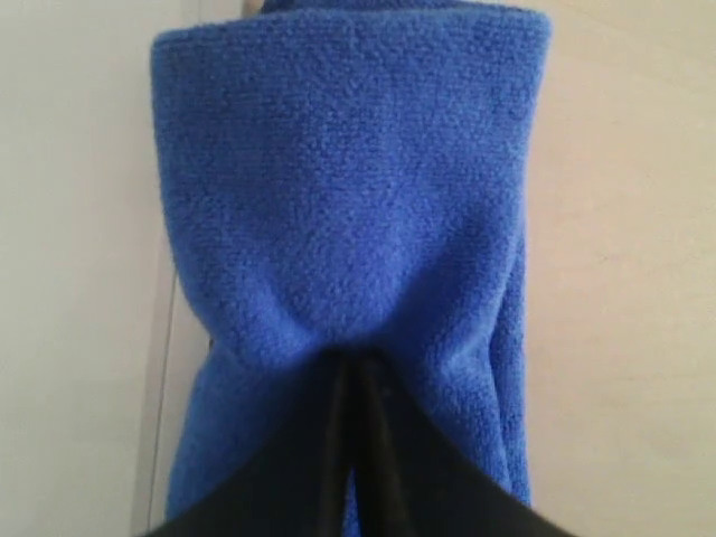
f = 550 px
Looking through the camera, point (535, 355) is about 0.147 meters away.
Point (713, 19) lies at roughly 0.155 meters from the camera.
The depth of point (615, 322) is 0.150 meters.
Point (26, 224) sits 0.131 meters from the camera.
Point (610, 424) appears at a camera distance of 0.150 meters.
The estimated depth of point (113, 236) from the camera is 0.133 meters.
